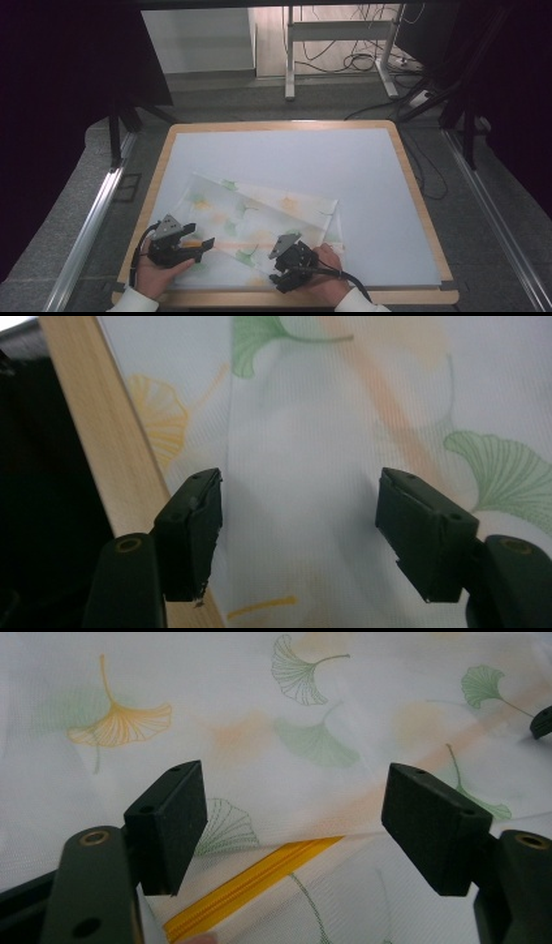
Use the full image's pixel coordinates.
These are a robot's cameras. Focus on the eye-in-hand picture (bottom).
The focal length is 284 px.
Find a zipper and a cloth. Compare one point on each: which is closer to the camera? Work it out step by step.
Zipper: at (254, 882), depth ≈ 12.4 cm
Cloth: at (312, 730), depth ≈ 17.9 cm
Compare the depths: 12.4 < 17.9
Closer: zipper
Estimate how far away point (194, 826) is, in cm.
9.2
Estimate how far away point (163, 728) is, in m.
0.165
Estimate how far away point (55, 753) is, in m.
0.147
